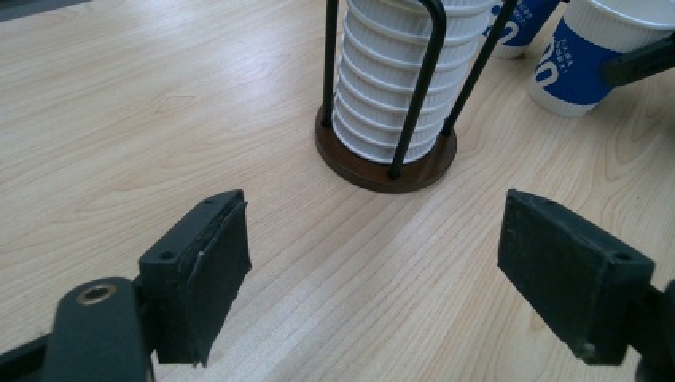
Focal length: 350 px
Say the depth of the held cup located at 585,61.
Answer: around 275 mm
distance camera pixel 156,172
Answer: around 227 mm
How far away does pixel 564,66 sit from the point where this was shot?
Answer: around 288 mm
